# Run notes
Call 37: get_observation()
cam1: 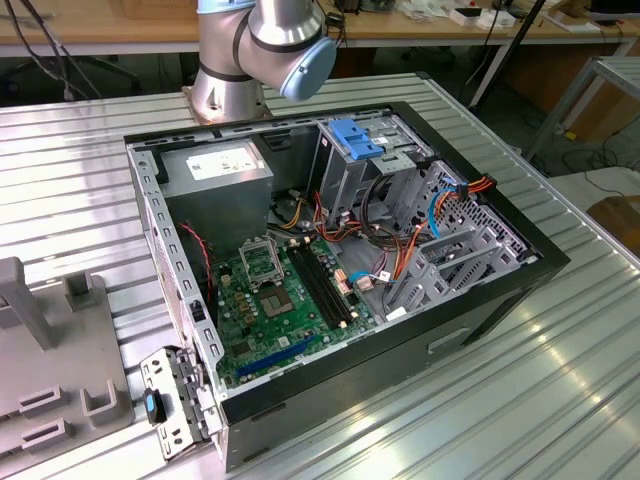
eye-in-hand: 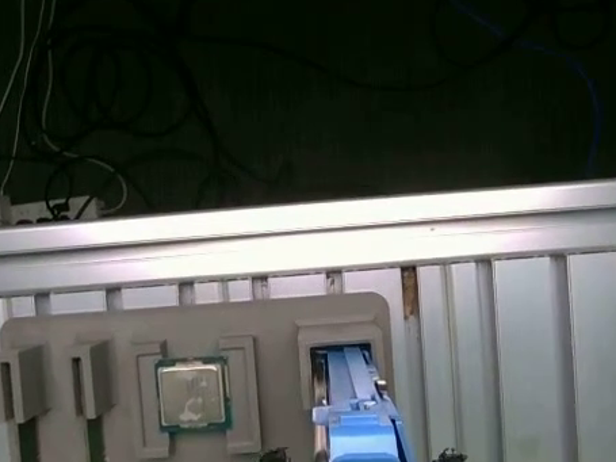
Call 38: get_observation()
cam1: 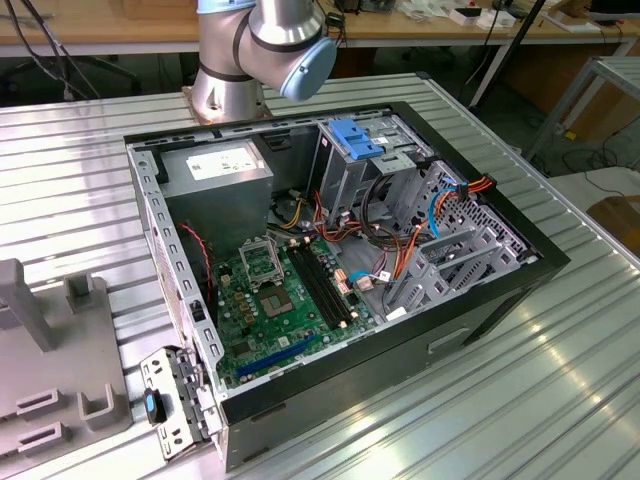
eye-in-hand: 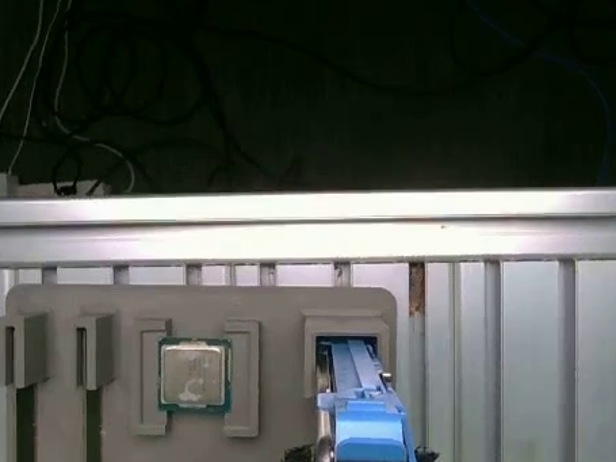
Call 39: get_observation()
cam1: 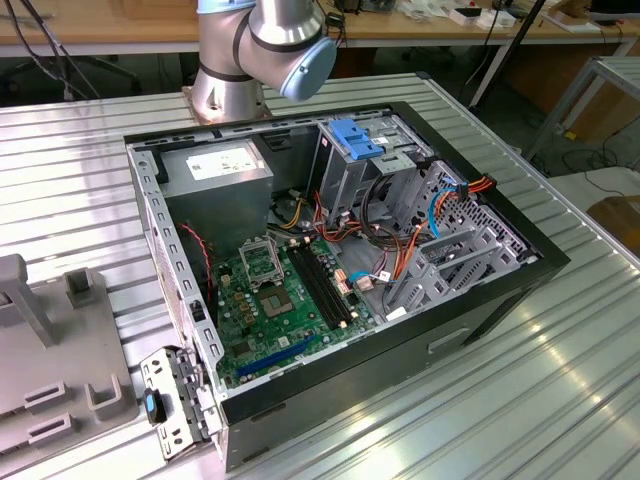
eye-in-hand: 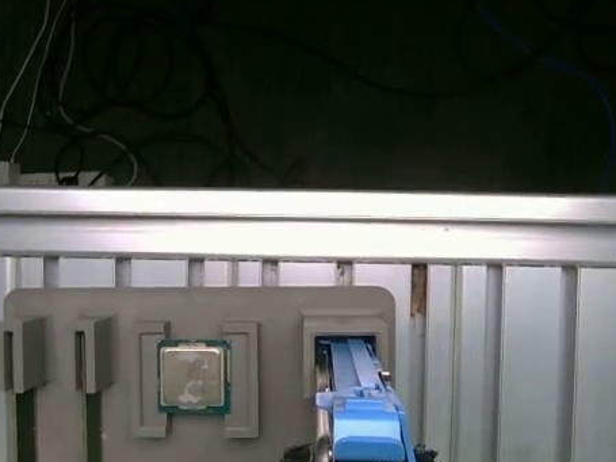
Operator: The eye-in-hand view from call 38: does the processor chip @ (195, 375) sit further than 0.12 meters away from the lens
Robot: Yes
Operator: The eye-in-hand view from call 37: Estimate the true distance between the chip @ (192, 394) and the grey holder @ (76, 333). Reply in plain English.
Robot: I get 0.070 meters.
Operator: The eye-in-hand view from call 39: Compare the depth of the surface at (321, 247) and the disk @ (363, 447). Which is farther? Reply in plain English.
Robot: The surface at (321, 247).
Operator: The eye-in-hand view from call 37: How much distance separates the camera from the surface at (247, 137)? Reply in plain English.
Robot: Depth: 1.120 meters.
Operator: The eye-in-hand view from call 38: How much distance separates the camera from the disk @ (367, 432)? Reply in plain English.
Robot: 0.133 meters.
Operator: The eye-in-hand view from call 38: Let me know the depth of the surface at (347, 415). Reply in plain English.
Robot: Close to 0.139 meters.
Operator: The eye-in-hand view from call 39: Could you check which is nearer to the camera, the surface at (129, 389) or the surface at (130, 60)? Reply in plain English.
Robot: Looks like the surface at (129, 389).
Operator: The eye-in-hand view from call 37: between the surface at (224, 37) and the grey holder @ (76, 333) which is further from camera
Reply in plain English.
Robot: Probably the surface at (224, 37).
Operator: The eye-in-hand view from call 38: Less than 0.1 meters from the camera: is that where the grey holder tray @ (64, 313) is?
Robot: No
